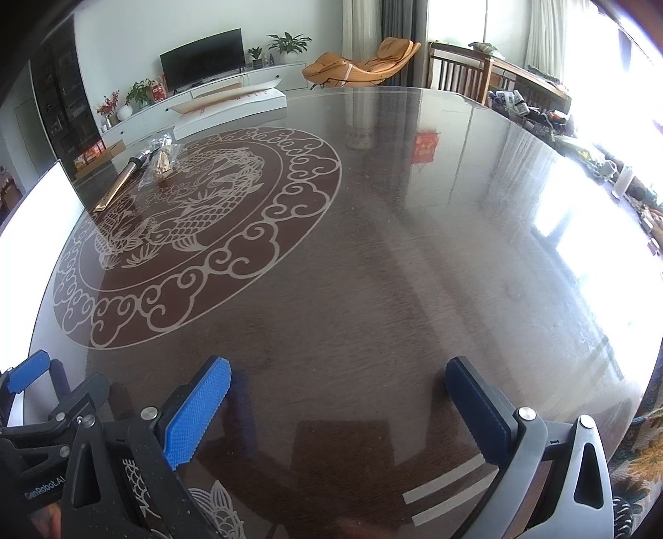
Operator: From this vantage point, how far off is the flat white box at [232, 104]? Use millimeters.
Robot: 346mm.
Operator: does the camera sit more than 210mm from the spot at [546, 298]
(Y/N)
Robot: N.
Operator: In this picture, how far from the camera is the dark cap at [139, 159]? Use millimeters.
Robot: Looks like 268mm.
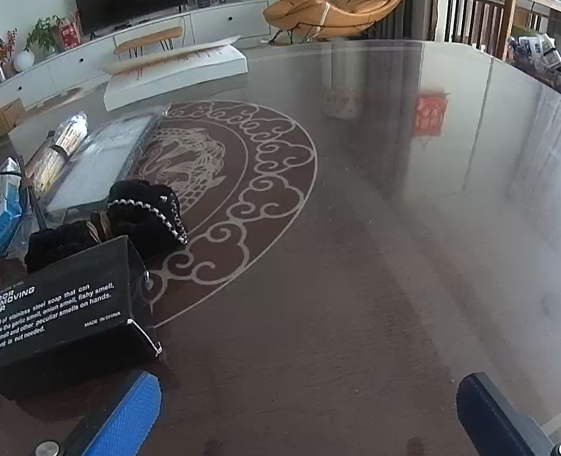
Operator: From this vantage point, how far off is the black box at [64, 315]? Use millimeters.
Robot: 143mm.
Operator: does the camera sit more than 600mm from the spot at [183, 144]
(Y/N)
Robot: N.
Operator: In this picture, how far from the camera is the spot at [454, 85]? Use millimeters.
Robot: Looks like 418mm.
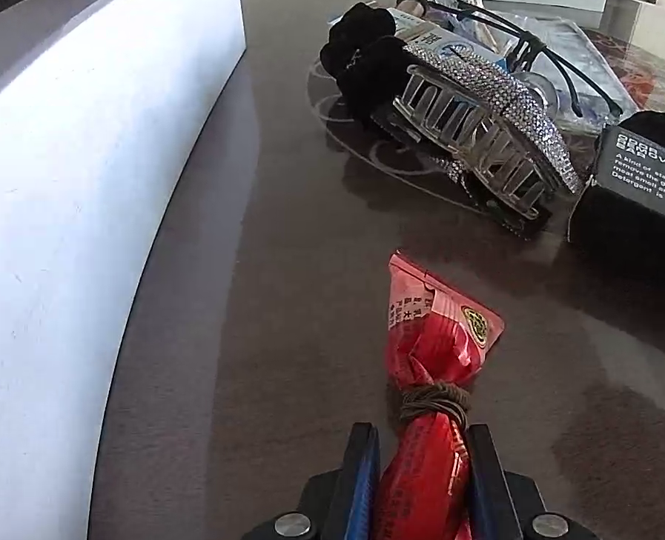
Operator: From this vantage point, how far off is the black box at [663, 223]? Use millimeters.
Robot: 135mm.
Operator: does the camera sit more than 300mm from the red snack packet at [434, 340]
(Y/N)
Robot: N.
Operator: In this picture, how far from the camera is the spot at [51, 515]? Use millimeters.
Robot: Looks like 100mm.
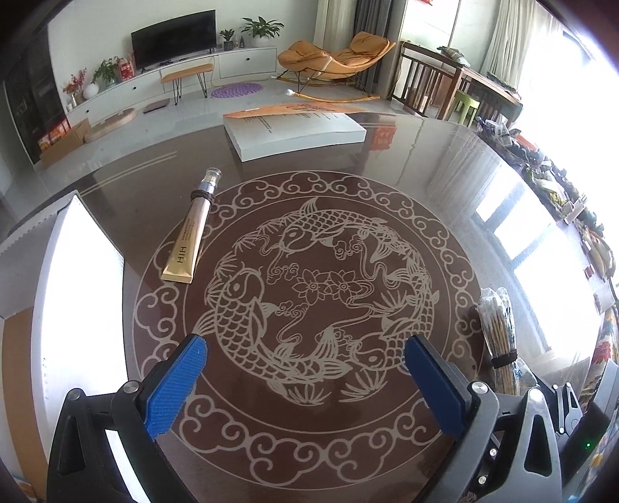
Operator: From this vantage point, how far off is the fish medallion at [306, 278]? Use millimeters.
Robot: 217mm.
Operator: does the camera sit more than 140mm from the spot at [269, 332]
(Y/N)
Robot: Y.
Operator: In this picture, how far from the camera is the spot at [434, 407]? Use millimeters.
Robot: Looks like 72mm.
